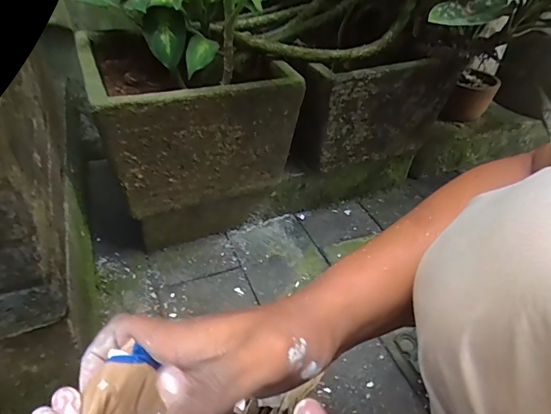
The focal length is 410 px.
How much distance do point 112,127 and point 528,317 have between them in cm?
49.6

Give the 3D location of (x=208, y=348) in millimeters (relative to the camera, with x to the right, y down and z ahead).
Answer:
(-35, 75, 214)

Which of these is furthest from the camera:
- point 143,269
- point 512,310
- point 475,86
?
point 475,86

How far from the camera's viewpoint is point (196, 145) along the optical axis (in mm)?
596

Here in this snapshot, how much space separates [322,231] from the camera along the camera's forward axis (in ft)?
2.69

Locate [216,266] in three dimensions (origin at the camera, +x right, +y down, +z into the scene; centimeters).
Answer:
(-10.5, 10.6, 72.0)

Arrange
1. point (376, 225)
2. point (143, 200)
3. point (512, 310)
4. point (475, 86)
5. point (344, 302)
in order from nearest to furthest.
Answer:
point (512, 310) → point (344, 302) → point (143, 200) → point (376, 225) → point (475, 86)

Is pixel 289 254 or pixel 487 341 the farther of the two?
pixel 289 254

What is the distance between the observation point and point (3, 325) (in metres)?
0.36

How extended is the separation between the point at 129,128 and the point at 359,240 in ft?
1.55

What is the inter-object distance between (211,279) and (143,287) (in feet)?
0.37

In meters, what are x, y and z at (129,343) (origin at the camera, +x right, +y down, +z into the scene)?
(-0.084, 0.078, 0.234)

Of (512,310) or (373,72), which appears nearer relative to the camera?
(512,310)

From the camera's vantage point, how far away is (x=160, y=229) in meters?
0.73

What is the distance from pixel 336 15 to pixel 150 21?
11.94 inches

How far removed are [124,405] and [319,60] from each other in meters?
0.57

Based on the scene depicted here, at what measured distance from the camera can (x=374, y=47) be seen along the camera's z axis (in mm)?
649

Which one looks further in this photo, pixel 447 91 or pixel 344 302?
pixel 447 91

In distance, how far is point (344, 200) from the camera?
87.2 cm

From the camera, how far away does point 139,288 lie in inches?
26.47

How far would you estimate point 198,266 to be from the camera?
2.355 ft

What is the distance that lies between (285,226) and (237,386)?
0.63 metres

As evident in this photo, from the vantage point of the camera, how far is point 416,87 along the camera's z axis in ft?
2.38
